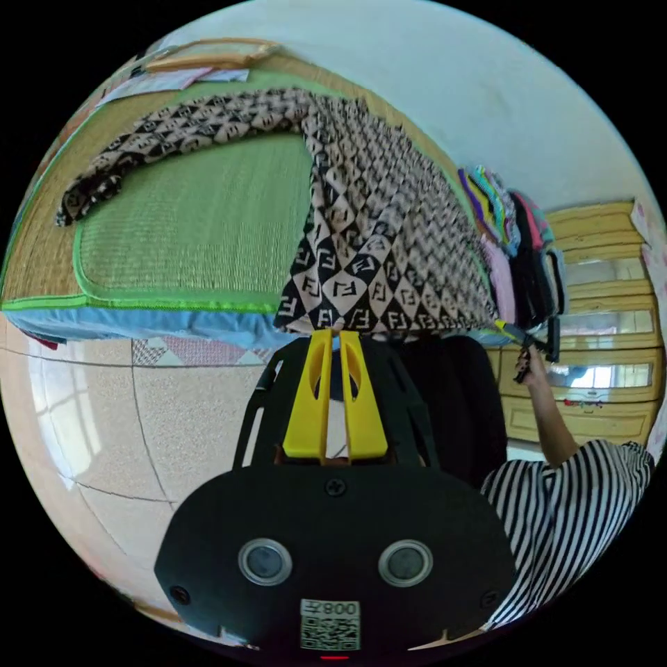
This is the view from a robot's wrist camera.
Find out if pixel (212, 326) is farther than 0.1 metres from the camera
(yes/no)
yes

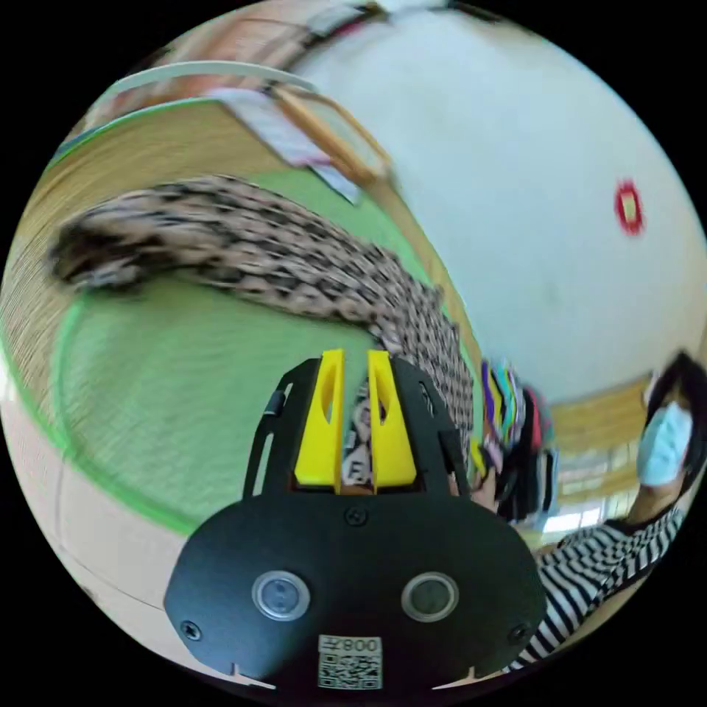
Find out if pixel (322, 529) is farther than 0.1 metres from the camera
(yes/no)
no

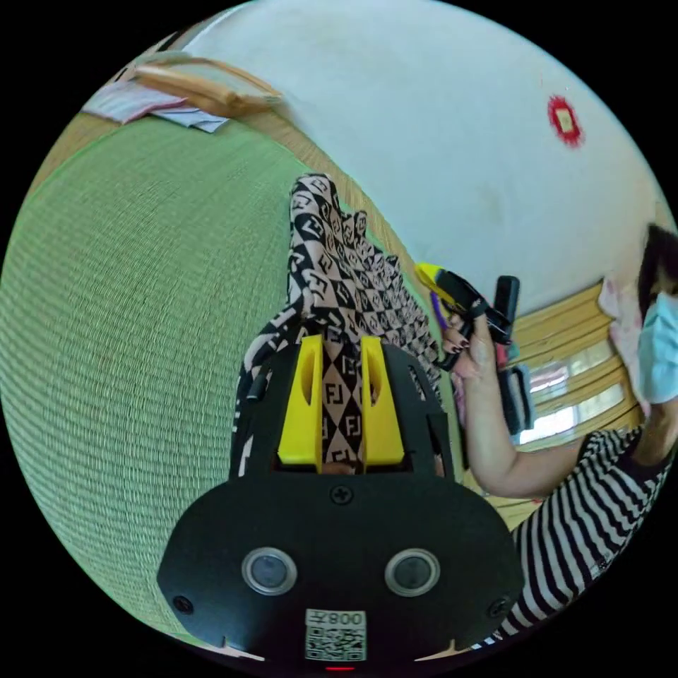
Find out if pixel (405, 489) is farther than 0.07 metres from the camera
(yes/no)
no

